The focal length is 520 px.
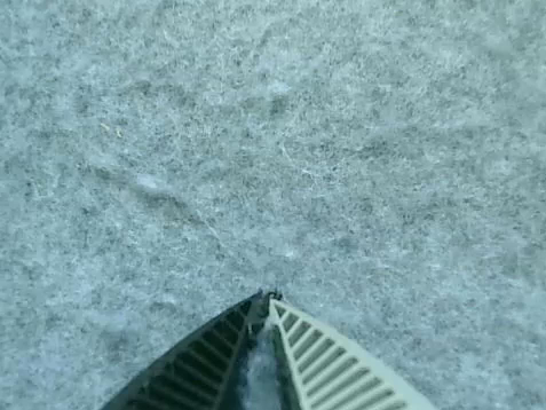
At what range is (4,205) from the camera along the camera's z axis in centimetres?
15.0

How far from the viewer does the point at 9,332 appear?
0.474 feet

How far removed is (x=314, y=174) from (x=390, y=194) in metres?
0.021

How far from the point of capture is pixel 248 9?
5.83 inches

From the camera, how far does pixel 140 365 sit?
0.139m

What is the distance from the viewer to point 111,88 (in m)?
0.150

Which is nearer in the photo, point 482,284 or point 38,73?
point 482,284

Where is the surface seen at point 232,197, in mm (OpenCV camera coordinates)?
(-11, -2, 141)

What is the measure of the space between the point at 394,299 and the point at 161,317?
0.204 feet

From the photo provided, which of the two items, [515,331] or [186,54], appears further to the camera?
[186,54]

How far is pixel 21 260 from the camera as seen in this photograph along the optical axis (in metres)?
0.147

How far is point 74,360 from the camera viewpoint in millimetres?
141

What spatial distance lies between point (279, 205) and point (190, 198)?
0.025 m

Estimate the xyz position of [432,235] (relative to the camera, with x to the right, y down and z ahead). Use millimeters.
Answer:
(41, 8, 133)

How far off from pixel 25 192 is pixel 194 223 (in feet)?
0.162

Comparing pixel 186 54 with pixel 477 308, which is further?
pixel 186 54

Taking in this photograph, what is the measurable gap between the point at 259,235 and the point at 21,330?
0.232 feet

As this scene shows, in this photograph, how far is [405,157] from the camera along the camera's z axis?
0.137 m

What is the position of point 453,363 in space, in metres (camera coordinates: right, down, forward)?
(0.046, 0.040, 0.127)

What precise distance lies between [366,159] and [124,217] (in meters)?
0.068

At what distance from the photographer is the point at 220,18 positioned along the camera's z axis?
14.9 centimetres
